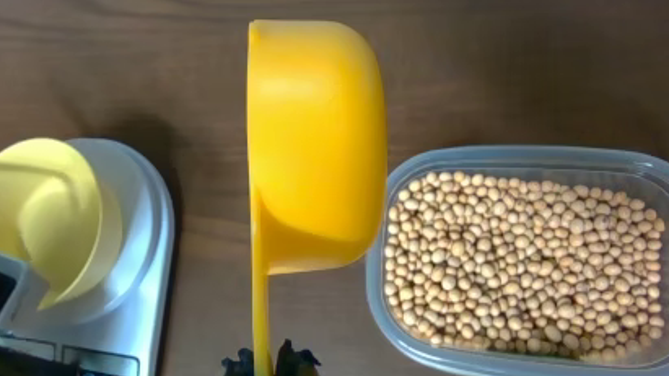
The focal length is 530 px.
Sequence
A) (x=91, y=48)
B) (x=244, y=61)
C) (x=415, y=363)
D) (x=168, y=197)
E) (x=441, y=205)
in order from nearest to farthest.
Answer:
1. (x=441, y=205)
2. (x=415, y=363)
3. (x=168, y=197)
4. (x=244, y=61)
5. (x=91, y=48)

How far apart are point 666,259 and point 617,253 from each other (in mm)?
21

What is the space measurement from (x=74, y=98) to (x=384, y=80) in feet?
0.891

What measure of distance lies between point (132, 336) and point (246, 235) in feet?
0.358

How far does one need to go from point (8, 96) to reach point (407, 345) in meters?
0.424

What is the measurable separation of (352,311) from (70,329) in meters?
0.207

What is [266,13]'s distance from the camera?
0.434 metres

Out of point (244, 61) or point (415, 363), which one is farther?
point (244, 61)

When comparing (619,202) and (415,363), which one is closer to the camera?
(619,202)

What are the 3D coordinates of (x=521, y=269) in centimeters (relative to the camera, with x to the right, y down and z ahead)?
(9.9, 4.4, 30.1)

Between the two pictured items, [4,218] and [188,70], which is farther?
[188,70]

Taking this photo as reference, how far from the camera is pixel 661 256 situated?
298 millimetres

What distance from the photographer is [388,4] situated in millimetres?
417

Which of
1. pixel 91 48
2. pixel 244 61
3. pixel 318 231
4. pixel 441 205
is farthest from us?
pixel 91 48

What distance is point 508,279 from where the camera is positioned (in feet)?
0.981

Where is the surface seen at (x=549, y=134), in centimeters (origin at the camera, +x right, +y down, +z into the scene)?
(13.8, -3.5, 37.0)

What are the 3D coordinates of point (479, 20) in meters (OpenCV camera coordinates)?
(0.101, -0.119, 0.401)

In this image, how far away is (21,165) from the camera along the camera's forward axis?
34.7 cm

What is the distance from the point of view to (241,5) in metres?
0.440

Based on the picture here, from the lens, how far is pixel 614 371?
0.862 ft

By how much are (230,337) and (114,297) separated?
87mm

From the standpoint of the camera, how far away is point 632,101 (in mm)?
368

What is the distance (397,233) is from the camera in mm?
298
